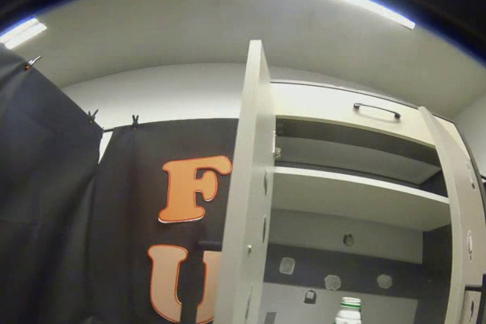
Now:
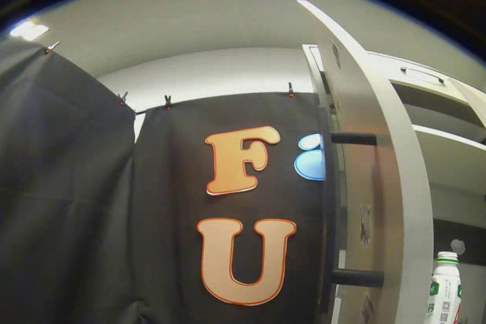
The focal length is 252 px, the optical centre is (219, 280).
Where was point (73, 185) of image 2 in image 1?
[39, 209]
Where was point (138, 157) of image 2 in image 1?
[100, 178]
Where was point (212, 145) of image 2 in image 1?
[168, 172]
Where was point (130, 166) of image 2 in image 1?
[92, 187]
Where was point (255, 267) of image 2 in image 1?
[197, 291]
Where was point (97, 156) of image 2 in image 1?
[62, 179]
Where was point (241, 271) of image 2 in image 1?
[184, 294]
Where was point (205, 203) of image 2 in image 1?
[157, 229]
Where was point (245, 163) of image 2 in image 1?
[196, 193]
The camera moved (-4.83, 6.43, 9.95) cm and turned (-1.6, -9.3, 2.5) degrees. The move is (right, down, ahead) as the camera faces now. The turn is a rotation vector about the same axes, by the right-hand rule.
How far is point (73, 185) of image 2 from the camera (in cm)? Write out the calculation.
In image 1: (39, 209)
Lens distortion: too large to triangulate
Depth ~ 61.7 cm
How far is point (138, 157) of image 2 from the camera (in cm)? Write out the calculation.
In image 1: (100, 178)
Lens distortion: too large to triangulate
Depth ~ 84.3 cm
